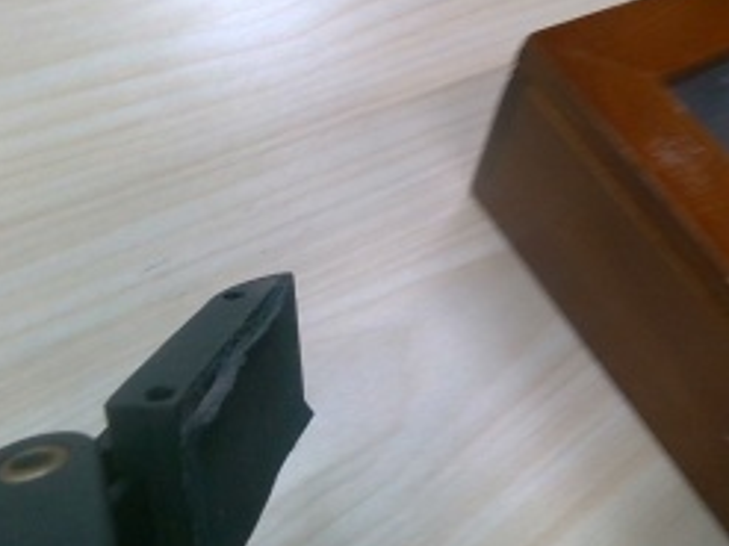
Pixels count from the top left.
Does point (438, 243) lie beyond 0.3 m of the camera?
no
From this vantage point, how far off is point (219, 447)? Tell me briefly.
About 0.074 m.
Tell me the distance between the camera and point (154, 199). Tell me briefly.
0.188 m or so.
Could you estimate how far point (275, 90) is from the camera? Tell me briefly.
0.210 m from the camera.
Is point (641, 367) set back farther from the camera than point (270, 211)?
no
Range to point (95, 281)? Tell me briefly.
Depth: 0.175 m.
how far is it point (641, 367) to point (270, 211)
Tell me briefly.
approx 0.110 m
